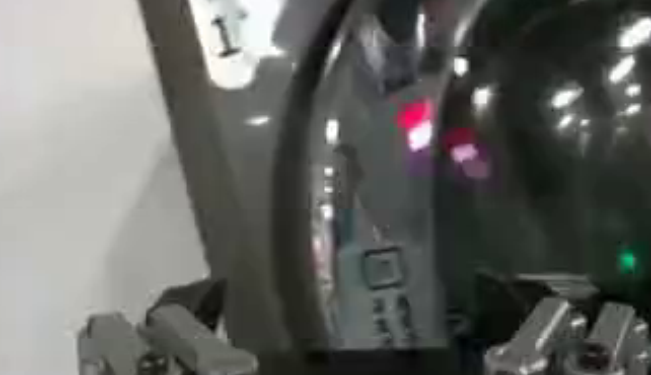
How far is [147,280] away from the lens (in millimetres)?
1189

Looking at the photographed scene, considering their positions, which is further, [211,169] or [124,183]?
[124,183]

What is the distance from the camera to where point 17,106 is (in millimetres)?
1193

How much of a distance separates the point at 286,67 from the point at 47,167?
837 mm

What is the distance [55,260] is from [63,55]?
0.366 meters

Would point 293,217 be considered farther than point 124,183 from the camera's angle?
No

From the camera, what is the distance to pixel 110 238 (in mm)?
1189

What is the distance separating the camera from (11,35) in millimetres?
1197

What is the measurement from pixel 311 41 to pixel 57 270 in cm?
86.6

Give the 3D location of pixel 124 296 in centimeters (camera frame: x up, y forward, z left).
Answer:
(-19.0, 118.6, 35.1)

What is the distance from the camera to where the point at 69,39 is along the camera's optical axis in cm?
119.7

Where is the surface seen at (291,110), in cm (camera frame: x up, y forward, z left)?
(5.8, 50.0, 2.6)

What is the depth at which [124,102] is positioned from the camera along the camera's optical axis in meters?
1.196

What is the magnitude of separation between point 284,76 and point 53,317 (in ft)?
2.855

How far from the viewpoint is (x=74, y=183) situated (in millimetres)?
1191

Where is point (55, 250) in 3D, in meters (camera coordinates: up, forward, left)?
(-0.109, 1.187, 0.474)

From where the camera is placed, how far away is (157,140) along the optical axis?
1.196m

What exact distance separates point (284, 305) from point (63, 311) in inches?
31.78

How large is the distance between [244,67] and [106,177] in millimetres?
770

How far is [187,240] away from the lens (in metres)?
1.193
